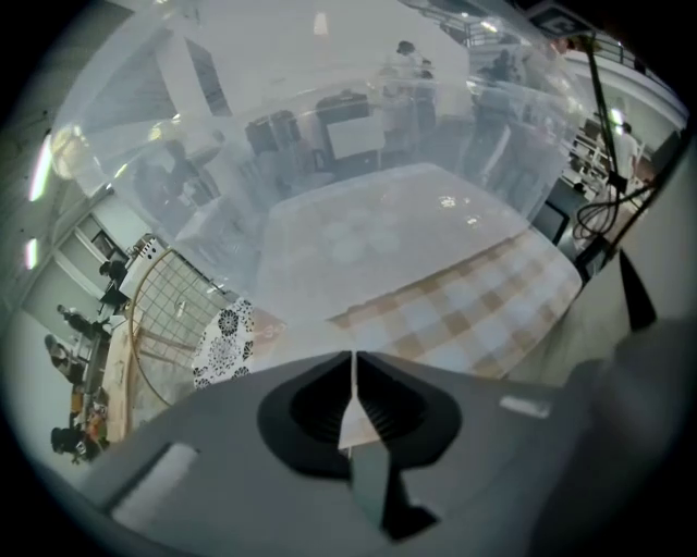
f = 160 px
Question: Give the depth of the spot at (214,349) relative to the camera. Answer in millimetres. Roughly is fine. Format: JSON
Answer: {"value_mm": 419}

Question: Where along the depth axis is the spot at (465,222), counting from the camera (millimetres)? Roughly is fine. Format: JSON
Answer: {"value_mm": 341}

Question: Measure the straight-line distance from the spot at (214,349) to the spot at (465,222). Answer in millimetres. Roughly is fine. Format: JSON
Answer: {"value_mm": 825}

